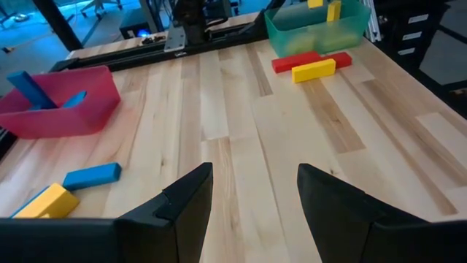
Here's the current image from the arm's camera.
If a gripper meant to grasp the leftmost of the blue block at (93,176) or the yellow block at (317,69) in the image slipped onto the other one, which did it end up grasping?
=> The yellow block
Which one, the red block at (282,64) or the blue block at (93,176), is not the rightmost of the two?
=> The blue block
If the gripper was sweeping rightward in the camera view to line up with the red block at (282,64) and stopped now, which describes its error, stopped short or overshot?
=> Stopped short
